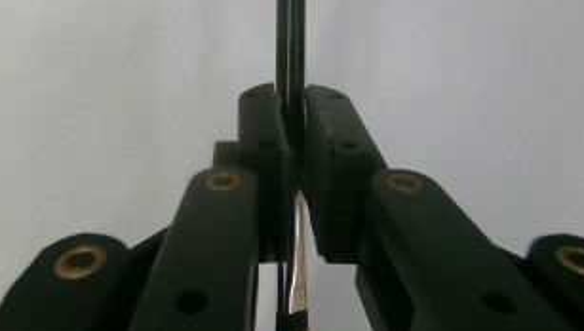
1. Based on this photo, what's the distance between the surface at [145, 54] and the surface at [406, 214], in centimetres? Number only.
15.7
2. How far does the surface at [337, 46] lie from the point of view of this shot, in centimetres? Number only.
18.9
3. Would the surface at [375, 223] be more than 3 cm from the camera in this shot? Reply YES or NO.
YES
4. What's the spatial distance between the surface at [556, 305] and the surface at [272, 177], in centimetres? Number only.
5.3
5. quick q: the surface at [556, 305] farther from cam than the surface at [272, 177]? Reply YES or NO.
NO
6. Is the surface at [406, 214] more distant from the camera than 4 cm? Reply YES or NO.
YES
